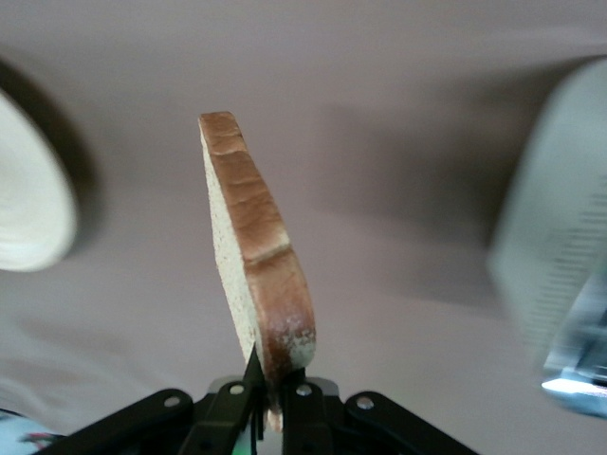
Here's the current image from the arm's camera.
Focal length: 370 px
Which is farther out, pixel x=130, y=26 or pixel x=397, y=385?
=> Pixel x=397, y=385
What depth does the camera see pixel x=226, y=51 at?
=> Around 358 millimetres
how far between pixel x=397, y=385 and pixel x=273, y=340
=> Around 530 millimetres
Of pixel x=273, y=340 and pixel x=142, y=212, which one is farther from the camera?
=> Pixel x=142, y=212
